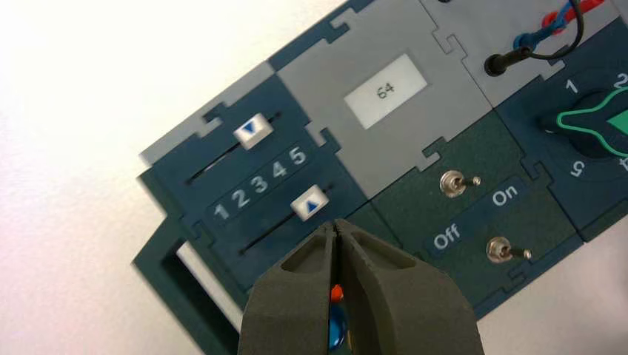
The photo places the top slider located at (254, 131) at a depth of one hundred eighty-nine millimetres.
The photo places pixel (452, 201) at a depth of two hundred ten millimetres.
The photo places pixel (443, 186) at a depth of two hundred eight millimetres.
